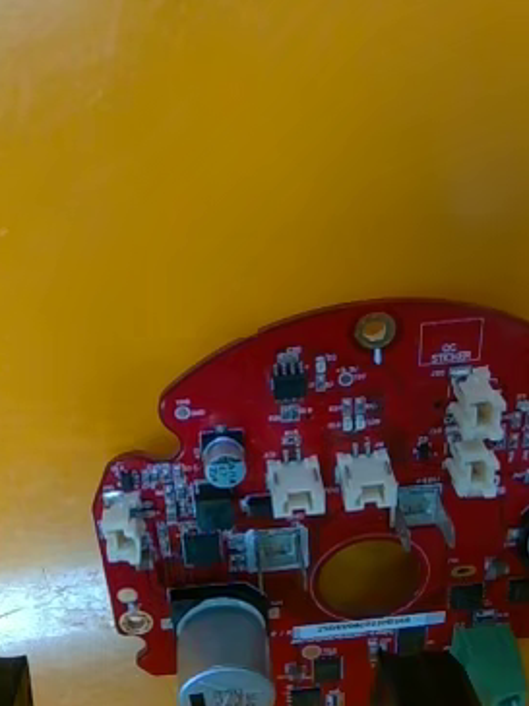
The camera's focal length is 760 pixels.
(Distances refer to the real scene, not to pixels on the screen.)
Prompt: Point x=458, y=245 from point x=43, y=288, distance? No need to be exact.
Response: It's about 3 inches.

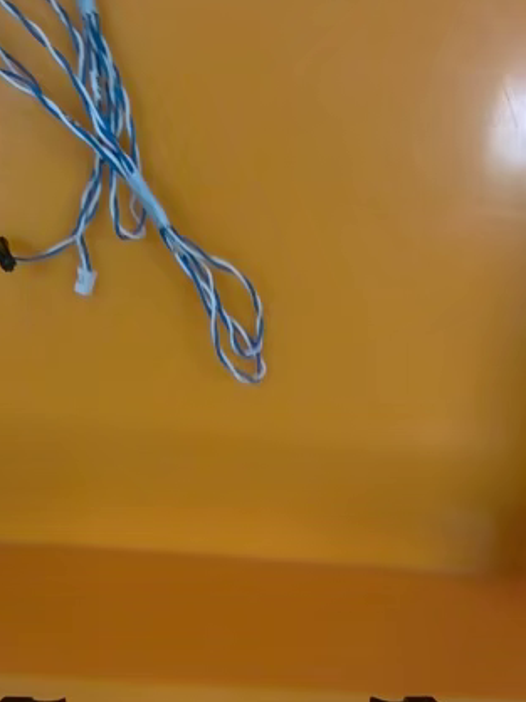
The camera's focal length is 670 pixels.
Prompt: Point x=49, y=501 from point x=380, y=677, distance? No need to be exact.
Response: It's about 5 inches.

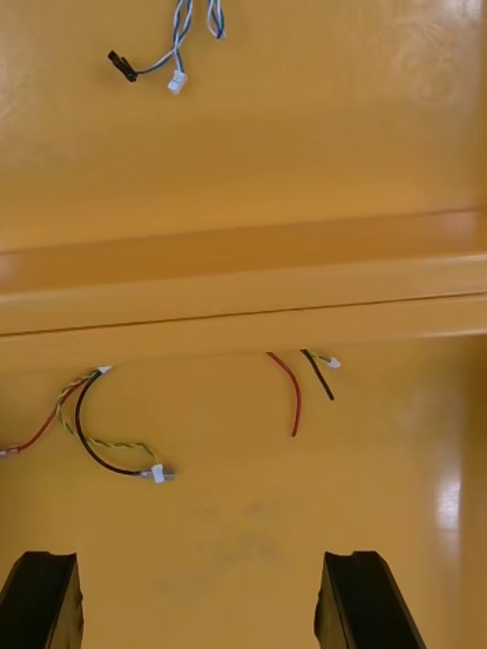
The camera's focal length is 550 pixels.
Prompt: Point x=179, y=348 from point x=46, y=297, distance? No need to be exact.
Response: It's about 2 inches.

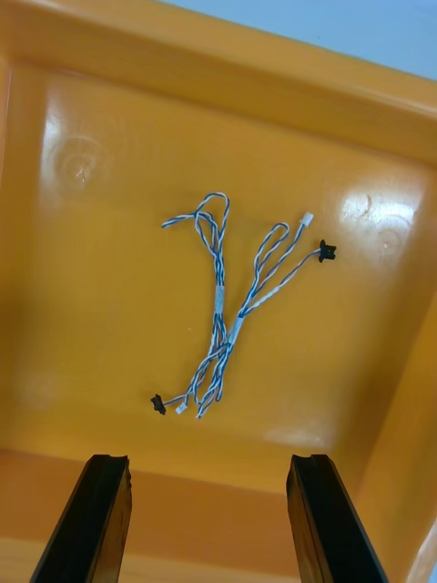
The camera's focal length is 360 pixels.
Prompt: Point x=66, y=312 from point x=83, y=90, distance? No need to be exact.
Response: It's about 6 inches.

